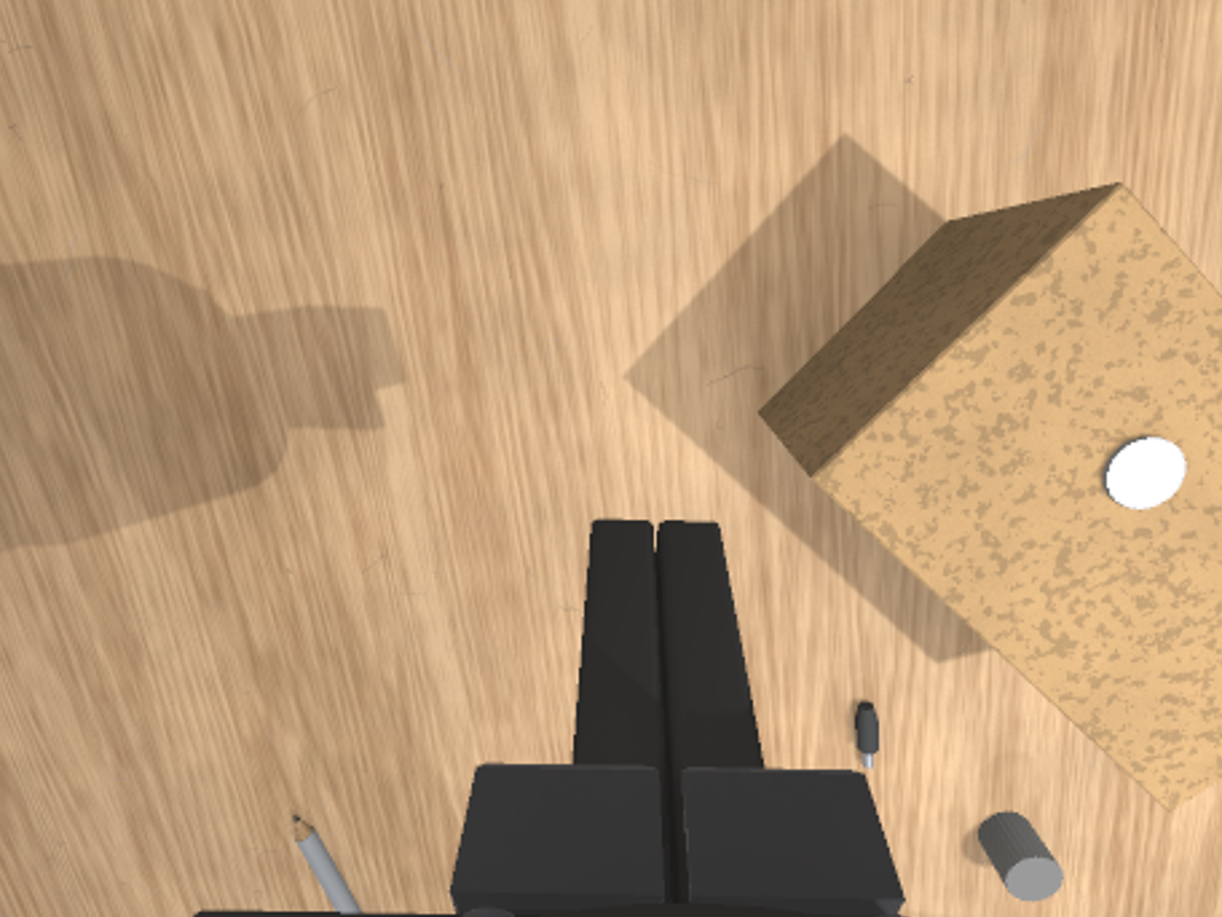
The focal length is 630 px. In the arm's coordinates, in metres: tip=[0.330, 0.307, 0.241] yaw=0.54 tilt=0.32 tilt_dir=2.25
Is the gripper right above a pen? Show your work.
Pen: pixel (322, 867)
Where the gripper would land: (654, 411)
Gap right in the picture ≈ -0.167 m
Gap up in the picture ≈ -0.250 m
Picture right, in the arm's axes = (cos(yaw), sin(yaw)) = (cos(0.54), sin(0.54)) = (0.858, 0.514)
Picture up, in the arm's axes = (-sin(yaw), cos(yaw)) = (-0.514, 0.858)
Move = gap right * picture right + gap up * picture up = -0.167 * (0.858, 0.514) + (-0.250) * (-0.514, 0.858) = (-0.015, -0.300) m
Target = tip + move = (0.330, 0.307) + (-0.015, -0.300) = (0.315, 0.007) m
Distance to move = sqrt((-0.015)^2 + (-0.300)^2) = 0.300 m
Lined up (within 0.02 m)? 0.300 >= 0.02, so no
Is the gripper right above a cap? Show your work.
Cap: pixel (1019, 856)
Where the gripper would land: (654, 411)
Gap right in the picture ≈ 0.176 m
Gap up in the picture ≈ -0.200 m
Picture right, in the arm's axes = (cos(yaw), sin(yaw)) = (cos(0.54), sin(0.54)) = (0.858, 0.514)
Picture up, in the arm's axes = (-sin(yaw), cos(yaw)) = (-0.514, 0.858)
Move = gap right * picture right + gap up * picture up = 0.176 * (0.858, 0.514) + (-0.200) * (-0.514, 0.858) = (0.254, -0.081) m
Target = tip + move = (0.330, 0.307) + (0.254, -0.081) = (0.584, 0.226) m
Distance to move = sqrt(0.254^2 + (-0.081)^2) = 0.267 m
Lined up (within 0.02 m)? 0.267 >= 0.02, so no
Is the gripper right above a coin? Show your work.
Coin: pixel (1142, 473)
Where the gripper would land: (654, 411)
Gap right in the picture ≈ 0.131 m
Gap up in the picture ≈ 0.006 m (measured in the arm's xy plane; from this camera angle, the point appears below the landing spot)
Picture right, in the arm's axes = (cos(yaw), sin(yaw)) = (cos(0.54), sin(0.54)) = (0.858, 0.514)
Picture up, in the arm's axes = (-sin(yaw), cos(yaw)) = (-0.514, 0.858)
Move = gap right * picture right + gap up * picture up = 0.131 * (0.858, 0.514) + 0.006 * (-0.514, 0.858) = (0.109, 0.072) m
Target = tip + move = (0.330, 0.307) + (0.109, 0.072) = (0.439, 0.379) m
Distance to move = sqrt(0.109^2 + 0.072^2) = 0.131 m
Lined up (within 0.02 m)? 0.131 >= 0.02, so no
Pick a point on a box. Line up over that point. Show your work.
Box: pixel (1027, 526)
Where the gripper would land: (654, 411)
Gap right in the picture ≈ 0.105 m
Gap up in the picture ≈ -0.012 m
Picture right, in the arm's axes = (cos(yaw), sin(yaw)) = (cos(0.54), sin(0.54)) = (0.858, 0.514)
Picture up, in the arm's axes = (-sin(yaw), cos(yaw)) = (-0.514, 0.858)
Move = gap right * picture right + gap up * picture up = 0.105 * (0.858, 0.514) + (-0.012) * (-0.514, 0.858) = (0.096, 0.044) m
Target = tip + move = (0.330, 0.307) + (0.096, 0.044) = (0.426, 0.351) m
Distance to move = sqrt(0.096^2 + 0.044^2) = 0.106 m
Lined up before moving (within 0.02 m)? 0.106 >= 0.02, so no
